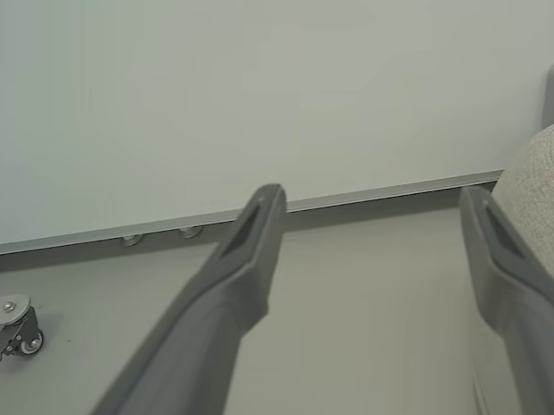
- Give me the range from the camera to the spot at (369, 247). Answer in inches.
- 24.9 inches
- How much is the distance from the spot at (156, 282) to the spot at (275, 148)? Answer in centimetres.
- 28.6 centimetres
